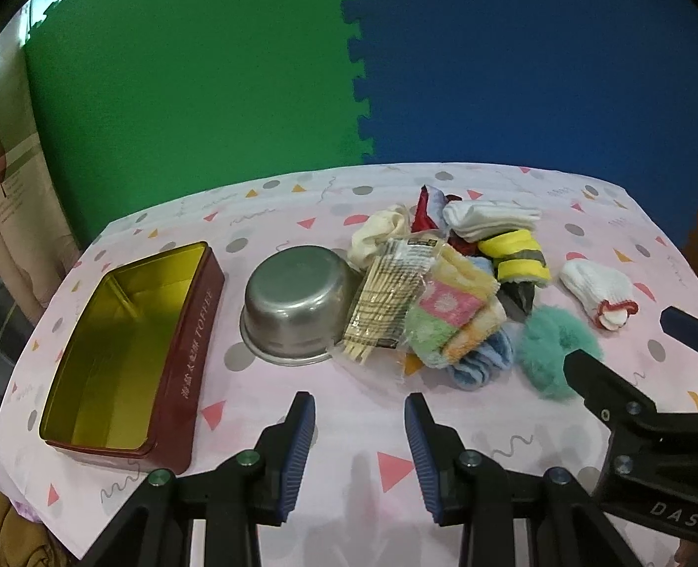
Find the distance between pixel <242, 482> and the camera. Reply in plain English.
It's about 63 millimetres away.
Is pixel <513, 317> nearer than 600 millimetres to the camera or not?
yes
Q: distance between pixel <606, 419> and pixel <337, 236>? Reply in plain English.
Just about 327 millimetres.
Give the depth of pixel <246, 424> relative to the camera. Reply in plain English.
200 millimetres.
Please tell me the depth of pixel <606, 419> as seen from the camera. Reply in plain English.
77 millimetres or so.
